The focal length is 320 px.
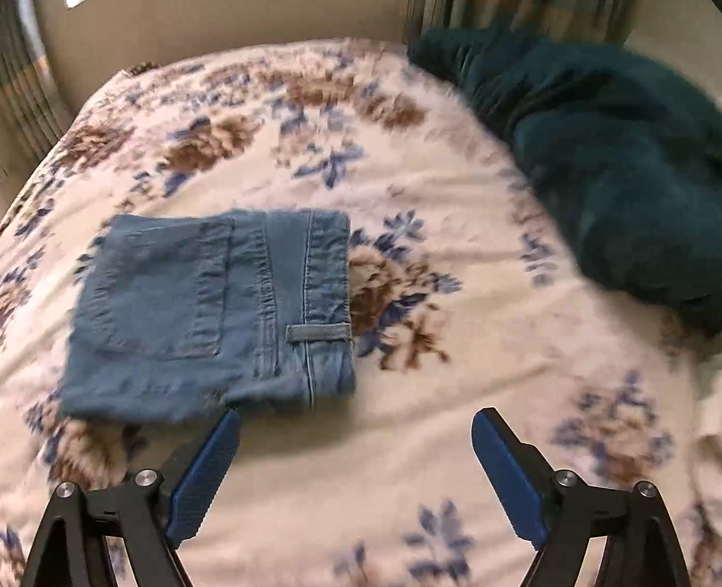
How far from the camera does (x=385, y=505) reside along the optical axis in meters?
0.135

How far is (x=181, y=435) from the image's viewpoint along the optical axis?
13.4 centimetres

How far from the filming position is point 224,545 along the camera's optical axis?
111mm

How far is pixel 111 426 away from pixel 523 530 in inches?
7.86

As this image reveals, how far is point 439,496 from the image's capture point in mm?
139

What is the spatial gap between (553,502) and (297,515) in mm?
126

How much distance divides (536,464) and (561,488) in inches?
0.42

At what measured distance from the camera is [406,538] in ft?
0.414

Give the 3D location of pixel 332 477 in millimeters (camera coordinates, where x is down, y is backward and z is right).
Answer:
(91, -140, -14)

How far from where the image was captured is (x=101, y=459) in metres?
0.118

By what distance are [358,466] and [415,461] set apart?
1.19 inches

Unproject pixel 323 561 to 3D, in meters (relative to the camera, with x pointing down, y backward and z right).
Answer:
(0.130, -0.115, -0.018)

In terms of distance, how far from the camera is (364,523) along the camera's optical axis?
0.129m

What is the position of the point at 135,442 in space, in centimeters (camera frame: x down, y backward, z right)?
(7.9, -13.1, -12.6)

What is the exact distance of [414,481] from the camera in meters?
0.143

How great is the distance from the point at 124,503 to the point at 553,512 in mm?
86

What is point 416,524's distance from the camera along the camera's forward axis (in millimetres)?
130
